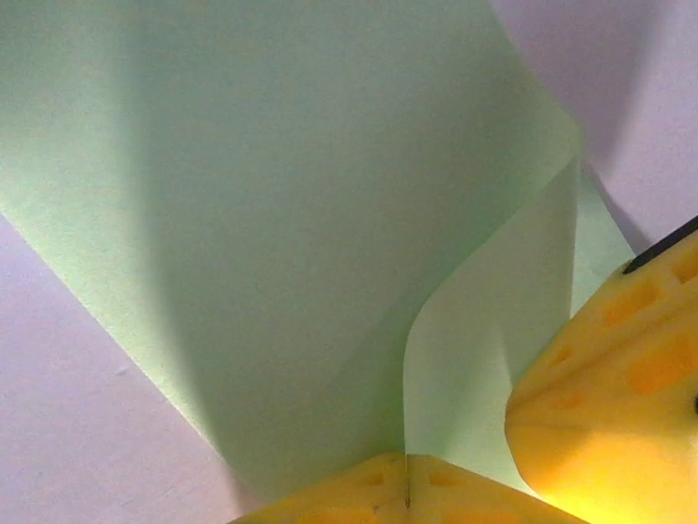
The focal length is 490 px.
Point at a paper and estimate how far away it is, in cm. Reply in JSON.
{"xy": [252, 180], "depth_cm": 8.4}
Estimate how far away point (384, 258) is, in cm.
9.4
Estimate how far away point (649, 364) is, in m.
0.068
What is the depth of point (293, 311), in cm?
8.7
